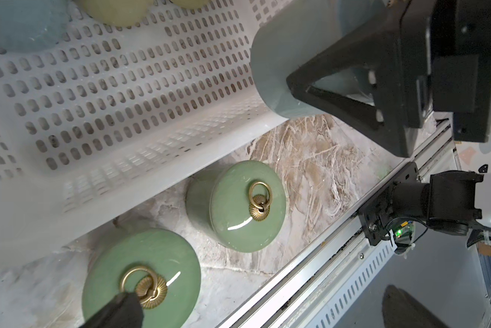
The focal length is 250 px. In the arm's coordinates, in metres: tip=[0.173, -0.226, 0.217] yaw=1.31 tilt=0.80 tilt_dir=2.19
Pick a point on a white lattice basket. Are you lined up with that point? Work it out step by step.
White lattice basket: at (46, 138)
Spot straight below the gripper: (178, 246)
Gap right in the image: about -0.093 m
Gap up in the image: about 0.081 m
Image right, in the arm's axes = (cos(yaw), sin(yaw)) = (cos(1.31), sin(1.31)) = (0.258, 0.966)
Image up, in the arm's axes = (-sin(yaw), cos(yaw)) = (-0.966, 0.258)
Move = gap right * image right + gap up * image up = -0.093 * (0.258, 0.966) + 0.081 * (-0.966, 0.258) = (-0.102, -0.069) m
Target = tip + move = (0.173, -0.226) + (-0.102, -0.069) = (0.071, -0.295) m
Distance to move = sqrt((-0.102)^2 + (-0.069)^2) = 0.123 m
Lined up (within 0.02 m)? 0.123 >= 0.02, so no
